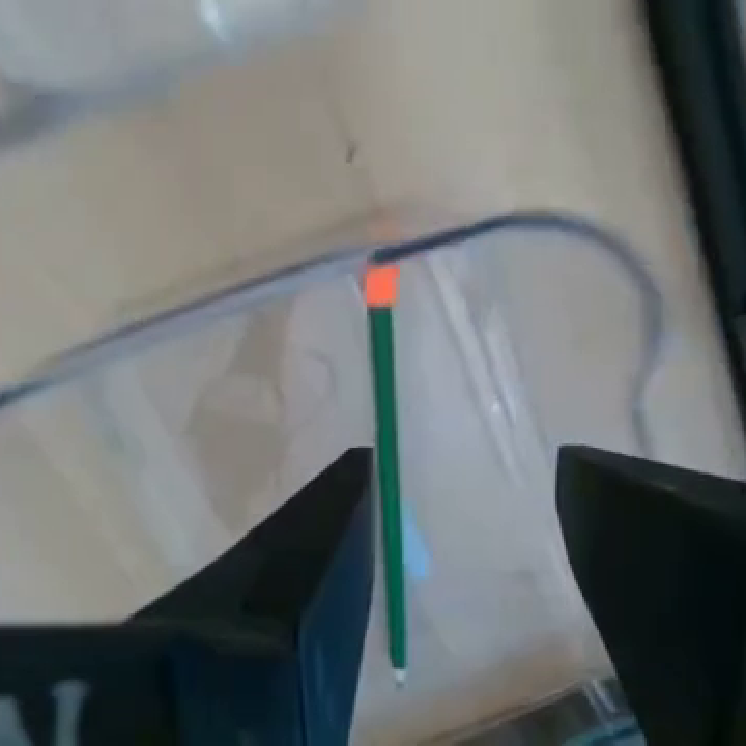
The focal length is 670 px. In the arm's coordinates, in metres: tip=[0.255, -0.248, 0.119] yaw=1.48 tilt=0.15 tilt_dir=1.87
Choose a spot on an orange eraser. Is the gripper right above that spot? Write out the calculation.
Orange eraser: at (384, 276)
Where the gripper would land: (377, 309)
Error right in the image ≈ 0.002 m
Error up in the image ≈ 0.011 m
Image right, in the arm's axes = (cos(yaw), sin(yaw)) = (cos(1.48), sin(1.48)) = (0.091, 0.996)
Image up, in the arm's axes = (-sin(yaw), cos(yaw)) = (-0.996, 0.091)
Move = error right × image right + error up × image up = 0.002 × (0.091, 0.996) + 0.011 × (-0.996, 0.091) = (-0.011, 0.003) m
New position = tip + move = (0.255, -0.248) + (-0.011, 0.003) = (0.244, -0.245) m
Length of the move = √((-0.011)² + 0.003²) = 0.011 m
Lined up (within 0.02 m)? 0.011 < 0.02, so yes
